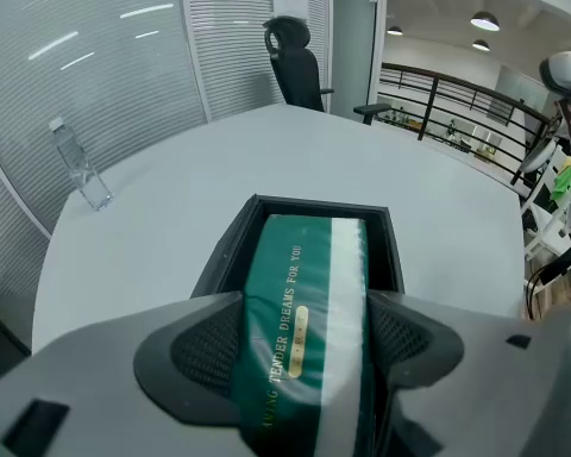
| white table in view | yep |
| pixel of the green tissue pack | <295, 304> |
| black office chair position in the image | <300, 74> |
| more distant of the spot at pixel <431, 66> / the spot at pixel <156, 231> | the spot at pixel <431, 66> |
